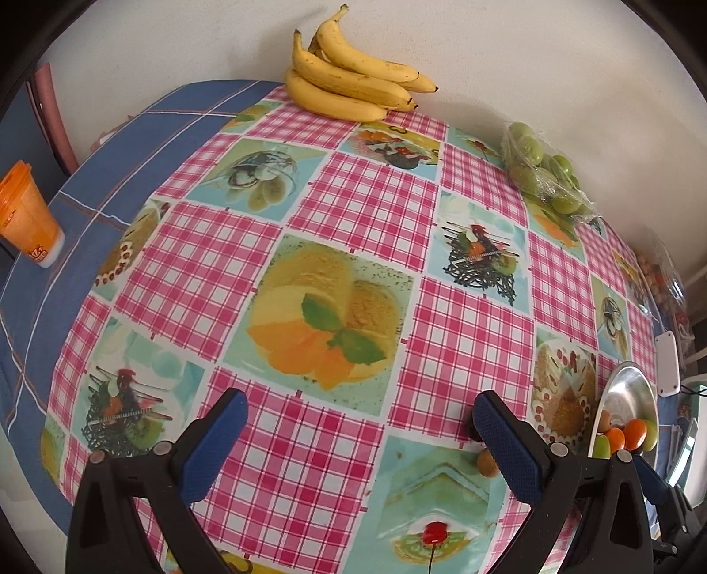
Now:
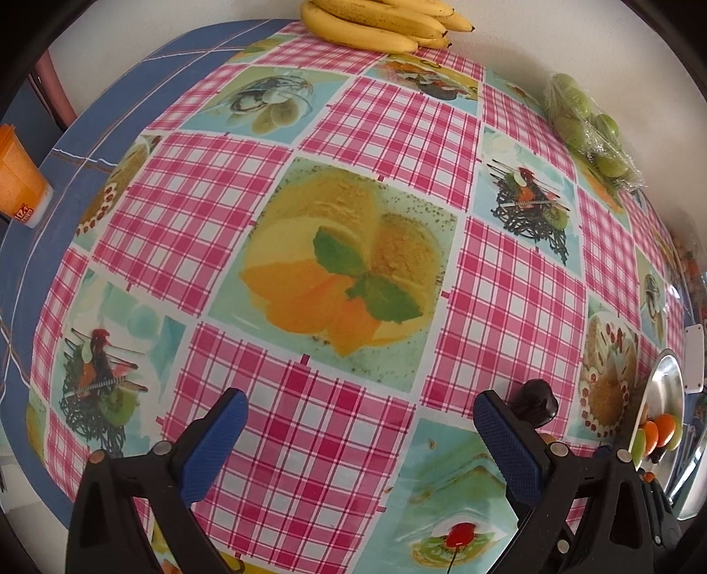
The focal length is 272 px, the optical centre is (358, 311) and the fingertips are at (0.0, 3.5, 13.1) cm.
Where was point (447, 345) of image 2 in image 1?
[407, 379]
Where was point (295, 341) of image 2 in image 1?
[291, 380]
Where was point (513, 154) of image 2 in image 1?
[466, 213]
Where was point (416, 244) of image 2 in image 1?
[380, 303]
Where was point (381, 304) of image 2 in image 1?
[354, 351]
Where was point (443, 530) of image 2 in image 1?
[418, 528]
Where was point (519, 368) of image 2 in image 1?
[470, 393]
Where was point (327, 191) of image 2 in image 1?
[310, 263]
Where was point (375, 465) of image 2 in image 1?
[356, 473]
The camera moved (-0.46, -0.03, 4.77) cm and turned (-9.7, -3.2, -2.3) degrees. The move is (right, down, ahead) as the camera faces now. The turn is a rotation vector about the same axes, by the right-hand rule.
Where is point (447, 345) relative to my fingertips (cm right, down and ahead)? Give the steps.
Same point in image 1: (407, 379)
Lens distortion: small
With the camera's turn undone = (407, 379) rotated by (9.7, 3.2, 2.3) degrees = (419, 334)
Parallax in x = 419 - 447 = -28 px
Pixels from centre = 419 - 358 = 61 px
Depth = (focal length × move right - pixels from centre × move ahead) / parallax = (272 × (-0.46) - 61 × 4.77) / (-28) = (-125.12 - 290.97) / (-28) = -416.09 / (-28) = 14.9 cm
Right of the camera ≈ 5.1 cm
Down from the camera ≈ 1.9 cm
From the fingertips = (right, down, depth) - fingertips = (5.1, 1.9, 14.9) - (0.0, 3.5, 13.1) = (5.1, -1.6, 1.8) cm
If I closed now, would that point be between the fingertips? no
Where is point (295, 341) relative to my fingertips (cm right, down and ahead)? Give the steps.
Same point in image 1: (291, 380)
Lens distortion: too large to triangulate
Estimated depth ≈ 13.0 cm
Right of the camera = (x - centre x) × depth / focal length = (295 - 358) × 13.0 / 272 = -3.0 cm
Down from the camera = (y - centre y) × depth / focal length = (341 - 311) × 13.0 / 272 = 1.4 cm
From the fingertips = (right, down, depth) - fingertips = (-3.0, 1.4, 13.0) - (0.0, 3.5, 13.1) = (-3.0, -2.1, -0.1) cm
If I closed now, would that point be between the fingertips? no
